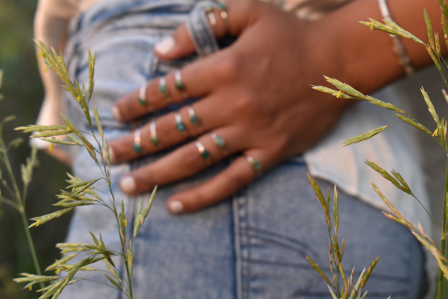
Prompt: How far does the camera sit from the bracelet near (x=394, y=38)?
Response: 36.5 centimeters

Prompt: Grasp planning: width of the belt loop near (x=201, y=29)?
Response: 1.5 centimeters

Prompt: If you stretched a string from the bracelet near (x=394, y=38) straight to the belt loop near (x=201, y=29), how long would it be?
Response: 12.2 centimeters

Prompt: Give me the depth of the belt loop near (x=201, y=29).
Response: 38.6 centimeters

